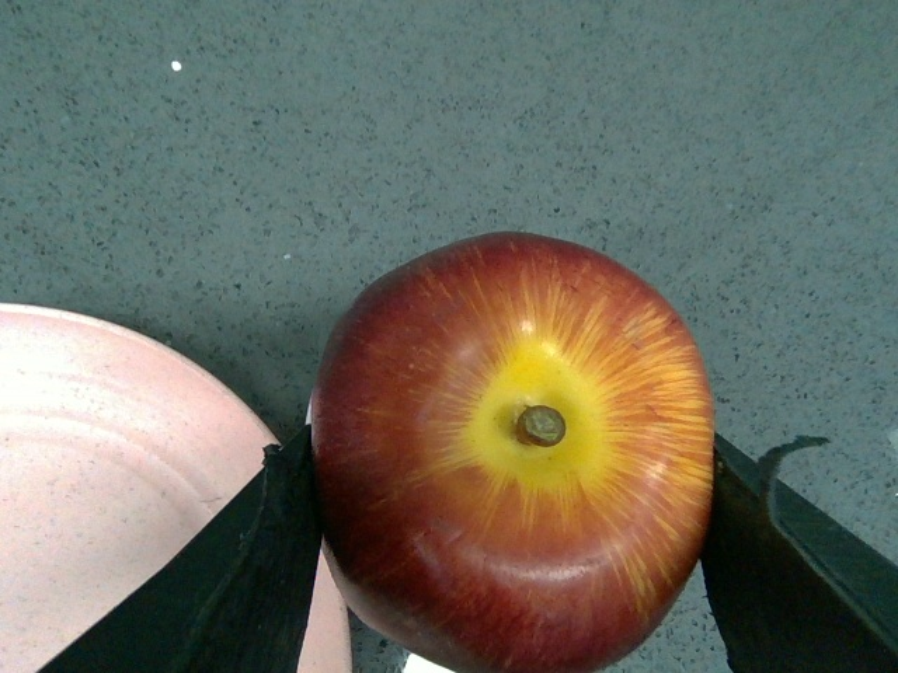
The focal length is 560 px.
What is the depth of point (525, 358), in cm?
8.5
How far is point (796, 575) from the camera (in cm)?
7.1
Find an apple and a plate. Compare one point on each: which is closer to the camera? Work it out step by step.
Apple: pixel (512, 412), depth ≈ 8.4 cm
Plate: pixel (129, 445), depth ≈ 17.9 cm
Comparison: 8.4 < 17.9
Answer: apple
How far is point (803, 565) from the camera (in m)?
0.070
